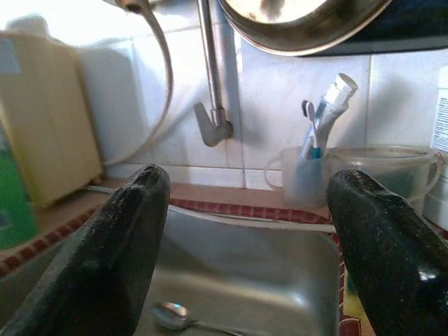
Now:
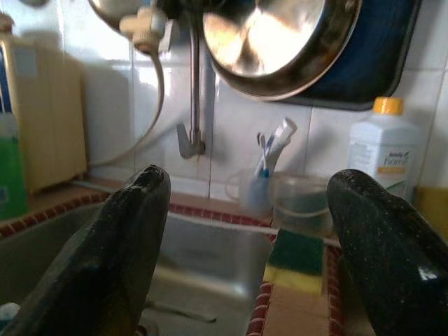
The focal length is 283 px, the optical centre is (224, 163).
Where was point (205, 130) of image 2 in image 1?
[230, 107]
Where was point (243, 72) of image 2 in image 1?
[270, 19]
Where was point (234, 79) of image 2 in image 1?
[260, 33]
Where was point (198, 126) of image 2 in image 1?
[220, 103]
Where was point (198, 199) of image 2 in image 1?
[232, 192]
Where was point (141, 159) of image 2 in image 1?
[160, 152]
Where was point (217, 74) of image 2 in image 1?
[236, 31]
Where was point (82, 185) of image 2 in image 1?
[100, 190]
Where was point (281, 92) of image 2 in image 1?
[327, 40]
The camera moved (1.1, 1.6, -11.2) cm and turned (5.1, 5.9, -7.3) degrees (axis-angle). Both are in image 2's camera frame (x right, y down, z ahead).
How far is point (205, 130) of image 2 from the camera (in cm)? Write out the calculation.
In image 1: (230, 107)
Lens distortion: small
Without the rotation = (230, 107) rotated by (-5.1, -5.9, 7.3) degrees = (206, 132)
Parallax in y = 132 - 130 = 2 px, too small to triangulate
Estimated depth ≈ 58.9 cm
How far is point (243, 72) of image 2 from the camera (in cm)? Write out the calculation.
In image 1: (270, 19)
Lens distortion: small
Without the rotation = (270, 19) rotated by (-5.1, -5.9, 7.3) degrees = (255, 56)
Parallax in y = 56 - 72 = -16 px
Pixels from centre = 56 - 163 = -107 px
Depth = (focal length · move down - pixels from centre · move ahead) / parallax = (283 · 1.6 - (-107) · (-11.2)) / (-16) = (452.8 - 1198.4) / (-16) = -745.6 / (-16) = 46.6 cm
